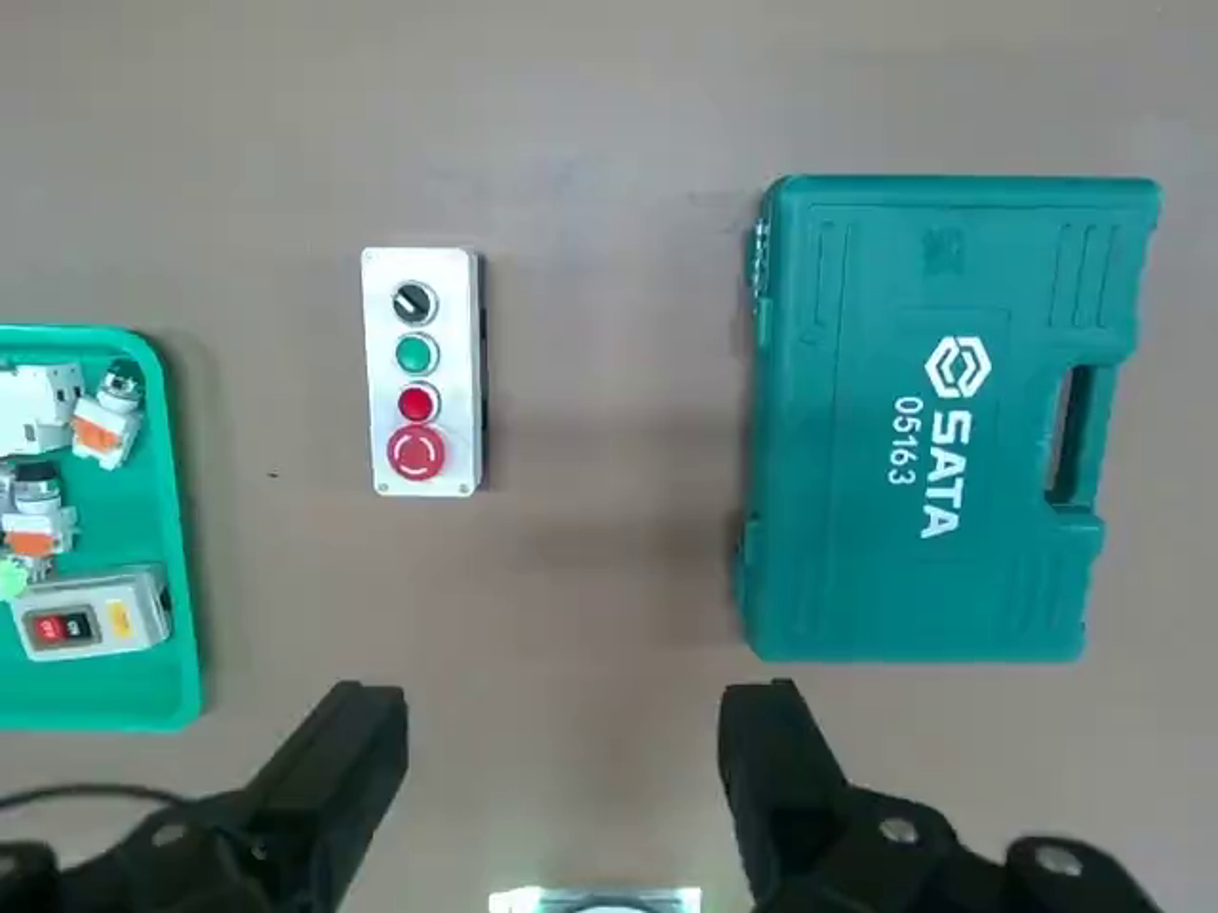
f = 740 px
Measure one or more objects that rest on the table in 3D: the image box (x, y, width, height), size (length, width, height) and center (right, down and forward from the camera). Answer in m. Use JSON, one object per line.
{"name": "green plastic toolbox", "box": [737, 177, 422, 485], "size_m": [0.334, 0.262, 0.075], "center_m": [0.229, -0.022, 0.537]}

